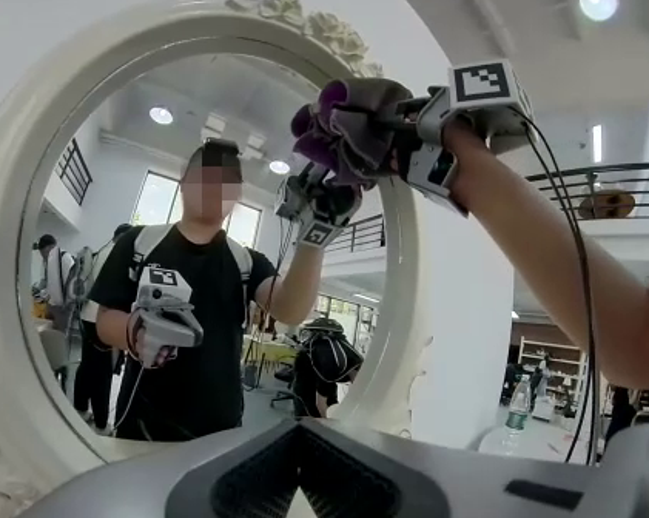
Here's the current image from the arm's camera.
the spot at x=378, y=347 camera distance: 34.1 cm
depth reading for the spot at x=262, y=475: 5.9 cm
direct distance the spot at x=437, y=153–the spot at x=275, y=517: 31.8 cm
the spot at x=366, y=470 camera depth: 5.4 cm
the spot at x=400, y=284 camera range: 37.4 cm
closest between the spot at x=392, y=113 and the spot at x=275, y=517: the spot at x=275, y=517
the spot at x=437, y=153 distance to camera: 23.9 cm
